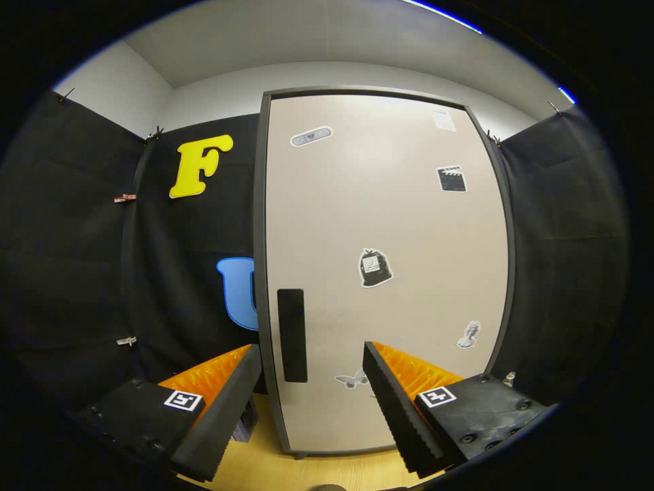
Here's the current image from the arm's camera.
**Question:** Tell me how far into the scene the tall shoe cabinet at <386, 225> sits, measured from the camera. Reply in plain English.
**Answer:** It's roughly 27 centimeters from the lens.

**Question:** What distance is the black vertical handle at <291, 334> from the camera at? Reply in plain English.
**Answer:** Roughly 26 centimeters from the viewpoint.

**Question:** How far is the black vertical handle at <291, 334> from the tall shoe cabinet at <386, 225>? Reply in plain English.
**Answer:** ~20 centimeters

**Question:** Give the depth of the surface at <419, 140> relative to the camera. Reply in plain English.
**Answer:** 28 centimeters or so.

